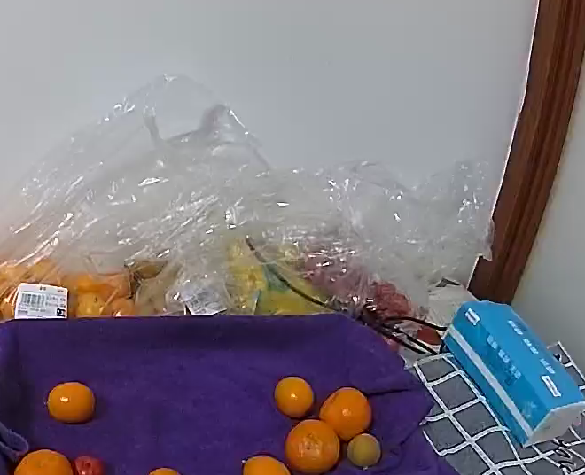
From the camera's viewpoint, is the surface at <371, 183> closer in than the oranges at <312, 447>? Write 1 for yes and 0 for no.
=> 0
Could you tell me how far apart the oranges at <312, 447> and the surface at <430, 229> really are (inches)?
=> 14 inches
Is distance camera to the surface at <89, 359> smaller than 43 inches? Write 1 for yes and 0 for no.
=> 1
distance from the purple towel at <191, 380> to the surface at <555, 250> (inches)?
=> 23 inches
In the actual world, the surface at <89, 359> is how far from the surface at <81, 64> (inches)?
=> 12 inches
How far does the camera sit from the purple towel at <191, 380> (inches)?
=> 18 inches
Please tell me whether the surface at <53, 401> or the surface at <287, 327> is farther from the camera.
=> The surface at <287, 327>
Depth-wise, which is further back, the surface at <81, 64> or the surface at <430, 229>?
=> The surface at <430, 229>
